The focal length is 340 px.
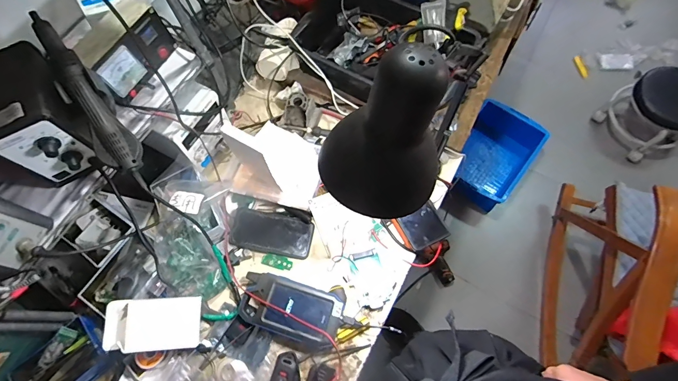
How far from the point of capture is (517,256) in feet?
4.564

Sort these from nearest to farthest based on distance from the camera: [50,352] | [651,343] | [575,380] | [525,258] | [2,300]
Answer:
[575,380] → [2,300] → [50,352] → [651,343] → [525,258]

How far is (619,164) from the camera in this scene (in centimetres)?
149.0

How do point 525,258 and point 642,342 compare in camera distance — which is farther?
point 525,258

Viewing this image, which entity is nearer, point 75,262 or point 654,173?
point 75,262

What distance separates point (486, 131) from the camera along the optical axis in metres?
1.588

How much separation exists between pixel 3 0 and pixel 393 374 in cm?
86.1

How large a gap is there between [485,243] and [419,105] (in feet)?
4.252

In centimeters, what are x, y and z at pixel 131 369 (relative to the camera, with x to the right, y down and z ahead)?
(-36.3, 31.4, 59.7)

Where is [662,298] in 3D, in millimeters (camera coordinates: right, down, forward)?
(770, 257, 811)

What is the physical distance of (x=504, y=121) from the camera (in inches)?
59.40

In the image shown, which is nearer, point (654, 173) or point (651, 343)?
point (651, 343)

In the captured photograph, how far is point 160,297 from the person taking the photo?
0.622m

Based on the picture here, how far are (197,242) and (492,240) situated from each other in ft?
3.933

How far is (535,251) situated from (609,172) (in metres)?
0.510

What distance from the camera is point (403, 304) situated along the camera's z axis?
4.244ft

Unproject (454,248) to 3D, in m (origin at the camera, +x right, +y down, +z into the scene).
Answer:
(0.471, 0.238, 1.395)

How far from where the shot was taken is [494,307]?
4.258 feet

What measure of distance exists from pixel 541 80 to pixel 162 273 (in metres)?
1.925

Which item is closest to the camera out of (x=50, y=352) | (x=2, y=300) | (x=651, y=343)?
(x=2, y=300)

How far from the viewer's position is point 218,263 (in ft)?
2.120

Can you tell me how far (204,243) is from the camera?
63.9cm

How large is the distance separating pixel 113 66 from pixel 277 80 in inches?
13.57
